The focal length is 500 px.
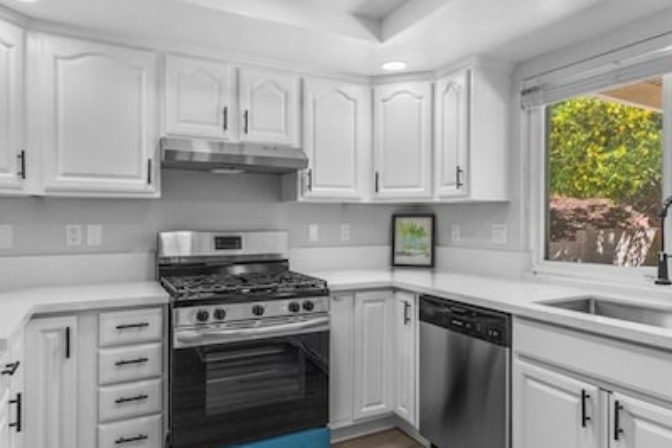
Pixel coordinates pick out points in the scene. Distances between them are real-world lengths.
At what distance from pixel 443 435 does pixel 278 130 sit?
6.29ft

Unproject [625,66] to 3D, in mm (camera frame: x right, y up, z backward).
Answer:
(1387, 752, -2362)

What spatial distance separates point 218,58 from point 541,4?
1.68 m

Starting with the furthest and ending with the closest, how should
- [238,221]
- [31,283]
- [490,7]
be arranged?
[238,221] > [31,283] > [490,7]

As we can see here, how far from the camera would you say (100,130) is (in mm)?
2529

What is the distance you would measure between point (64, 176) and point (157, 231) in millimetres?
600

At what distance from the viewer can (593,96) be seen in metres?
2.68

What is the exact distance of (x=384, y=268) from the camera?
3.57 metres

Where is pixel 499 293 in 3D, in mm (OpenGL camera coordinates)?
(794, -340, -2395)

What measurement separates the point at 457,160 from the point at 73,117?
2073 millimetres

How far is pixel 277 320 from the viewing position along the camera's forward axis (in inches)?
97.1

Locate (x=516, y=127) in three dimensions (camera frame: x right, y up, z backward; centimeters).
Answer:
(109, 59, -300)

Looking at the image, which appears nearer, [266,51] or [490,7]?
[490,7]

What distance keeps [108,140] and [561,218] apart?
2.51m

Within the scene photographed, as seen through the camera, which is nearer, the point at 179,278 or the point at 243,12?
the point at 243,12

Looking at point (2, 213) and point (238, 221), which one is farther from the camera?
point (238, 221)

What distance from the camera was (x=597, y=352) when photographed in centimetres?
177

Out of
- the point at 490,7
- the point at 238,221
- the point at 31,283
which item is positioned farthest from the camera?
the point at 238,221

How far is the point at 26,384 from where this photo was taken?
2054 millimetres

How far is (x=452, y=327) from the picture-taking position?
97.3 inches

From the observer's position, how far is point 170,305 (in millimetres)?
2294

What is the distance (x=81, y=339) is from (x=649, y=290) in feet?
8.37

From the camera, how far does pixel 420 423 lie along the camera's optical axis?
270 cm
